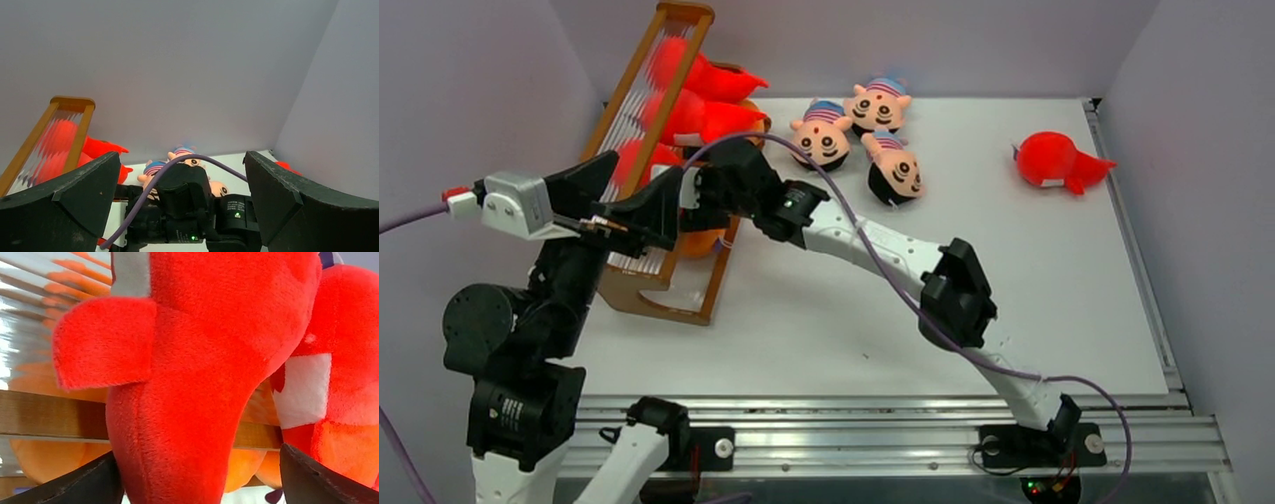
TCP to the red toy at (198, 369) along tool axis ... 0.6 centimetres
